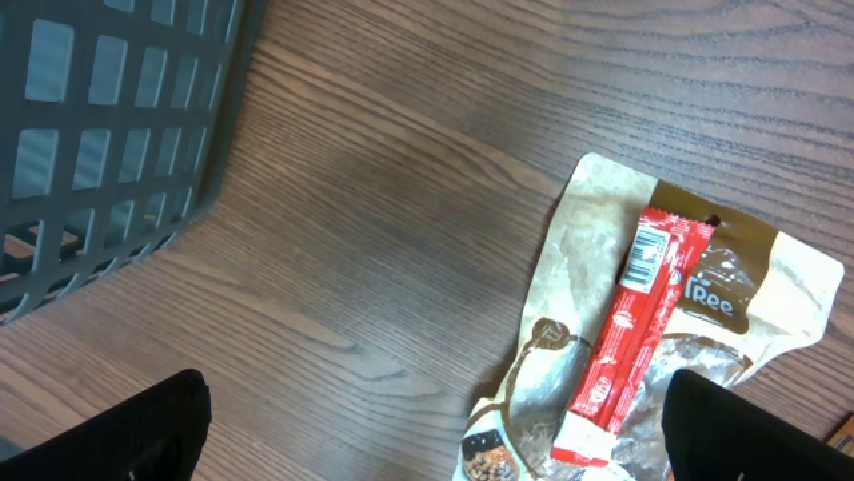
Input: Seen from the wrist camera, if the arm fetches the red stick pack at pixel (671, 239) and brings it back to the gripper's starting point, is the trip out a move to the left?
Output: no
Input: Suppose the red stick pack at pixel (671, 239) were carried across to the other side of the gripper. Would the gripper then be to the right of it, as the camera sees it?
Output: yes
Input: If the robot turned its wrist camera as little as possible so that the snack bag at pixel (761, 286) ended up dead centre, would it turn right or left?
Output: right
